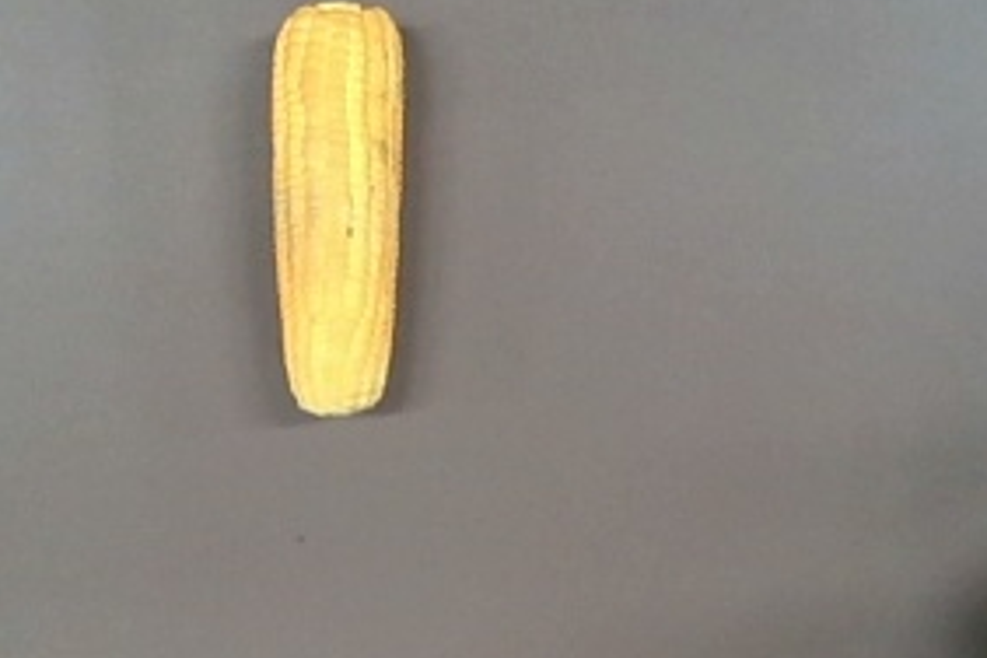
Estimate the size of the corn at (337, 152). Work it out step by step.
True span ≈ 15.2 cm
Endpoints: (337, 5), (337, 414)
Span in the image = 414 - 5 = 409 px
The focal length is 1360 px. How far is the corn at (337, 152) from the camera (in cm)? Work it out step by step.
Depth = focal length × true span / span in the image = 1360 × 15.2 / 409 = 50.5 cm
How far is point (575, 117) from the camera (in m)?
0.544
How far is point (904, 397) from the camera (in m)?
0.566
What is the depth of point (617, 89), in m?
0.542
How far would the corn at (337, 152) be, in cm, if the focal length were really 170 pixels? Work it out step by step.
Depth = focal length × true span / span in the image = 170 × 15.2 / 409 = 6.3 cm
